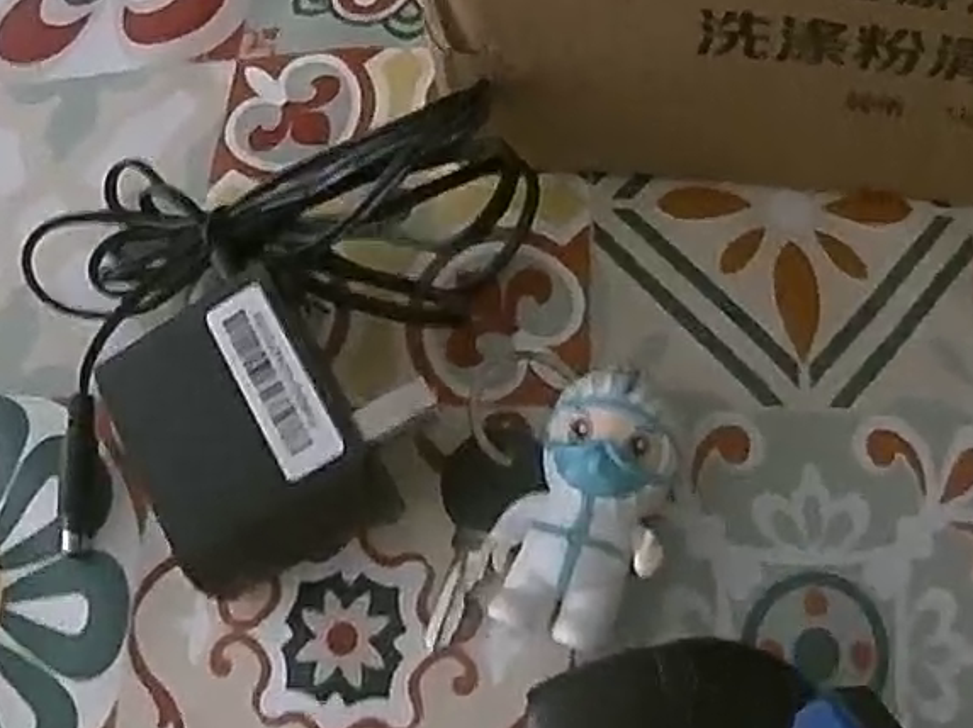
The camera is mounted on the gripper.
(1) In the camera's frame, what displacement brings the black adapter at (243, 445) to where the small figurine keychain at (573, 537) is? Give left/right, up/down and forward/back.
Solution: Right 5.9 cm; down 1.6 cm; back 0.9 cm.
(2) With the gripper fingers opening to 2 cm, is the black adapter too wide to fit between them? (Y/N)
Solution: Y.
